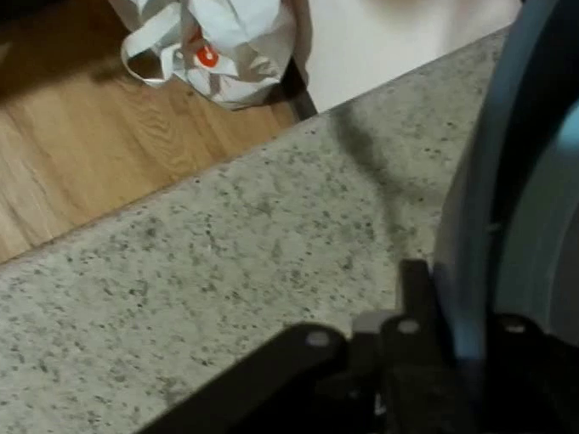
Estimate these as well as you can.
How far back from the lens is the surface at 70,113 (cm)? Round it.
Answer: Approx. 121 centimetres.
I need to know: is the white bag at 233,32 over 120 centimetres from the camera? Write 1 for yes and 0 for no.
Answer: 0
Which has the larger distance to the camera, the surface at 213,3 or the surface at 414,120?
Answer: The surface at 213,3.
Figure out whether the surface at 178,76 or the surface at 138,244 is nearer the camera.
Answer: The surface at 138,244.
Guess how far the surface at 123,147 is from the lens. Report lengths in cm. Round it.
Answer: Approx. 123 centimetres.
